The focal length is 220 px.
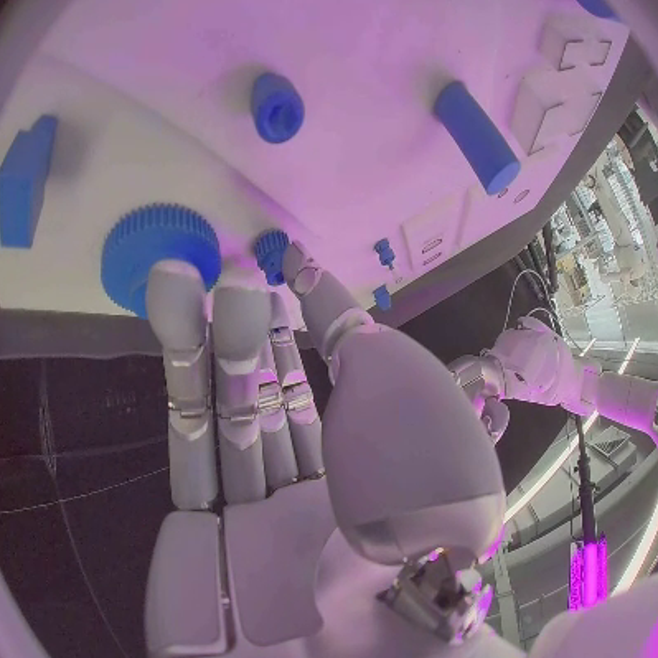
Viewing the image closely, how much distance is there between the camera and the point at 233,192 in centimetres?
8.5

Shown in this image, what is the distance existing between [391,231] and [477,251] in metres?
0.259

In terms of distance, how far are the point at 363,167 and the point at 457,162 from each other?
2.79 inches

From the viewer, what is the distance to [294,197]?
0.103 m

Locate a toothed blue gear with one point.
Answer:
[160,249]

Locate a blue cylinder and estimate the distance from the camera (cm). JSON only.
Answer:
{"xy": [479, 137], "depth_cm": 6.2}

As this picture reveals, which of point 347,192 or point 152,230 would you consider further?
point 347,192

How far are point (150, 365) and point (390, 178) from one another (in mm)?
681

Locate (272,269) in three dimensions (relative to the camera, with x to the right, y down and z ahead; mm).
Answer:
(-29, -25, 113)

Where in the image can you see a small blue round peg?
[277,108]

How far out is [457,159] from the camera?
0.373 ft

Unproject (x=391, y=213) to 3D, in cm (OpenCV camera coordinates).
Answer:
(4.4, -6.7, 14.9)

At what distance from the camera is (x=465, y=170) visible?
4.96 inches

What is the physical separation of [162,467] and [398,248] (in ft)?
2.367

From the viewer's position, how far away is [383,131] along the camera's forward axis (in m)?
0.084

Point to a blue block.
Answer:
[25, 183]

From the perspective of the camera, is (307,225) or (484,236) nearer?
(307,225)

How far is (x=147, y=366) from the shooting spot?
50.1 centimetres

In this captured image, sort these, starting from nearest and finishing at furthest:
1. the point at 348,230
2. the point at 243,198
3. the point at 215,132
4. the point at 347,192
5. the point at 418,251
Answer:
the point at 215,132 < the point at 243,198 < the point at 347,192 < the point at 348,230 < the point at 418,251

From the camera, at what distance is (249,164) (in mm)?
77

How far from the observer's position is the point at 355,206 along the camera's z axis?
12.9 centimetres
